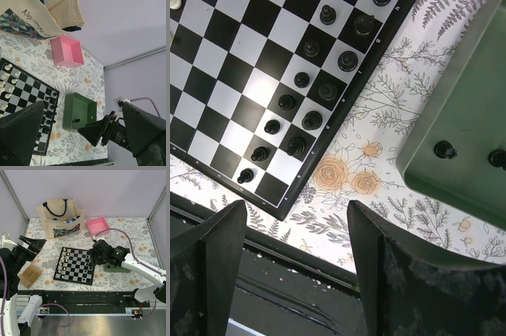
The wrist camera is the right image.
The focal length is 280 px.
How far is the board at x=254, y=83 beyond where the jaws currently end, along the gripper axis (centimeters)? ~18.2 centimeters.
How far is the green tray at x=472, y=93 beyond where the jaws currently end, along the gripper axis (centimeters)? ~15.4 centimeters.
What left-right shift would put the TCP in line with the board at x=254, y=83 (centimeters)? Left 4.4 centimeters.
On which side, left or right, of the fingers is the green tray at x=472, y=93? Right.
